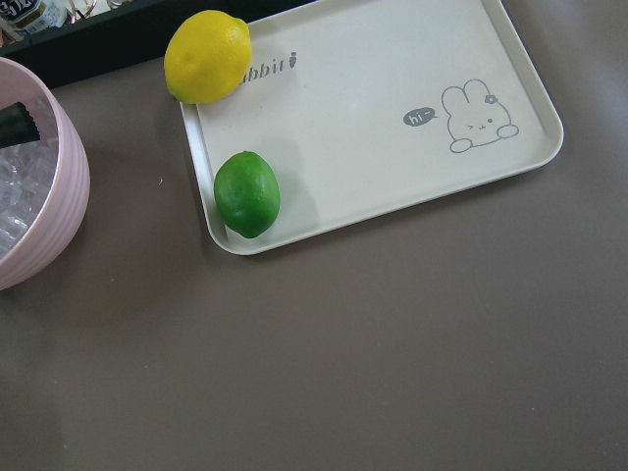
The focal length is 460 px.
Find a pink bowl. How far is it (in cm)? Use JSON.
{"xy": [53, 230], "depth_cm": 33.4}
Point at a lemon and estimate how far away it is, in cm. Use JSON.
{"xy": [208, 51], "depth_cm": 38.1}
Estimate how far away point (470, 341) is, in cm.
35.2
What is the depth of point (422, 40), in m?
0.423
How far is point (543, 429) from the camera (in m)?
0.331
